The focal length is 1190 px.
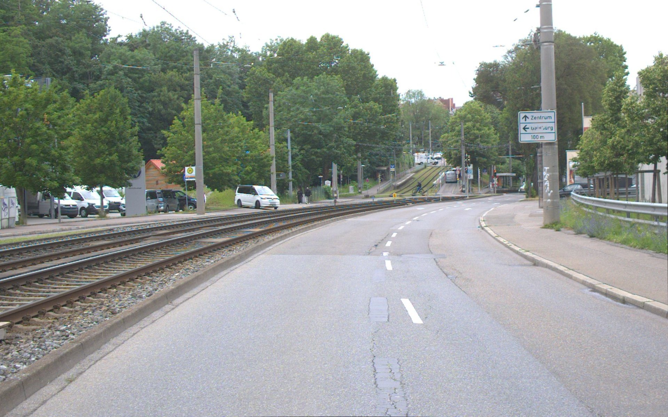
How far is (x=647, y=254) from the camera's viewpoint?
974 inches

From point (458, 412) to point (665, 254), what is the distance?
56.3ft

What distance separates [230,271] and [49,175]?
4036 cm

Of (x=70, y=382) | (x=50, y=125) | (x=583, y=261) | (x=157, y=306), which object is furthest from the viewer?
(x=50, y=125)

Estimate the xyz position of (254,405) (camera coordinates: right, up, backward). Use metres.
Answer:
(-0.53, -1.38, -8.20)

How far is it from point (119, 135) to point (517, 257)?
47970 mm

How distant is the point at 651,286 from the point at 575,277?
2633mm

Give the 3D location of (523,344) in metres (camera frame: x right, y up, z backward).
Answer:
(1.91, -1.39, -11.86)

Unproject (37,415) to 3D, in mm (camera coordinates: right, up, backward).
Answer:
(-1960, -1400, -7947)

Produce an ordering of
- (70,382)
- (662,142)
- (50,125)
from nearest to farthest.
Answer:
(70,382), (662,142), (50,125)

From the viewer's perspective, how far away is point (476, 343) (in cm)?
1180

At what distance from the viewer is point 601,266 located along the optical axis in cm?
2239

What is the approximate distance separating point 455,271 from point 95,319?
10759 millimetres

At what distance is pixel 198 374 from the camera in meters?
9.61

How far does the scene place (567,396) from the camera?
892 cm

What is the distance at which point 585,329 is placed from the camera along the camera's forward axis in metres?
13.2

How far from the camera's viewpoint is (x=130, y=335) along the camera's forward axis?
12.0 metres

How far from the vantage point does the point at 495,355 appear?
11.0 metres

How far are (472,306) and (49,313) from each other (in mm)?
5482

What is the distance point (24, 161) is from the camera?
2383 inches

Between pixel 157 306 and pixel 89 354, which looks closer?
pixel 89 354

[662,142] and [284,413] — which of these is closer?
[284,413]

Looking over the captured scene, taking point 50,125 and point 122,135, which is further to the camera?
point 122,135
